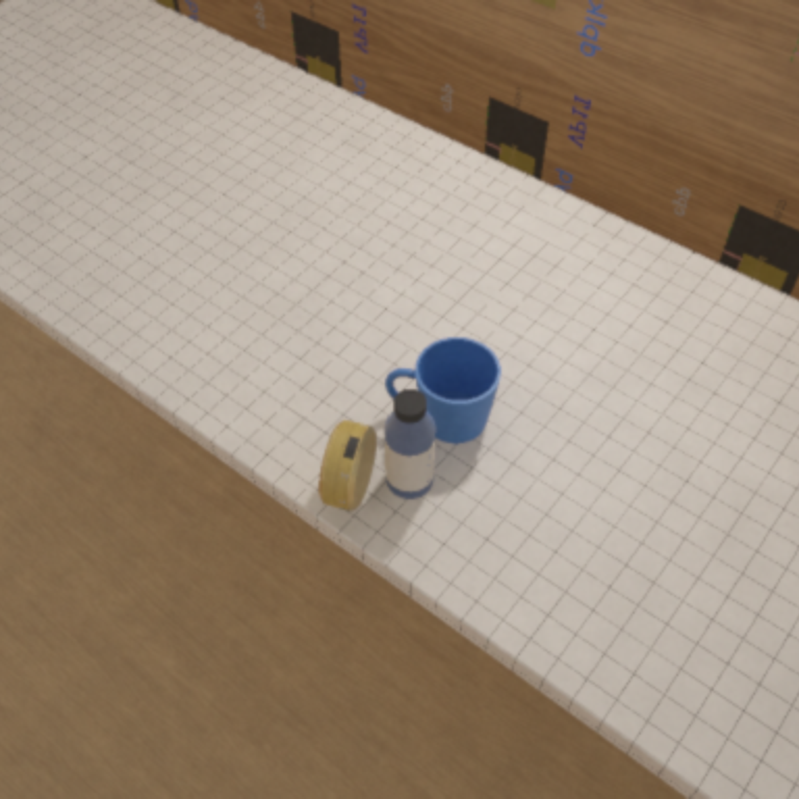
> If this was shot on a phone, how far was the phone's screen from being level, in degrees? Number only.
37
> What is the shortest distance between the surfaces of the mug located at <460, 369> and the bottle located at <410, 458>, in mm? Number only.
25
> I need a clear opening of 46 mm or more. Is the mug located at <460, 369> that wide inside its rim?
yes
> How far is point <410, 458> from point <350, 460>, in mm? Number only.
57
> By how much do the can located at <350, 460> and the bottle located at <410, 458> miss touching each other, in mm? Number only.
13
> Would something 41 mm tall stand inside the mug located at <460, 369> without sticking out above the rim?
yes
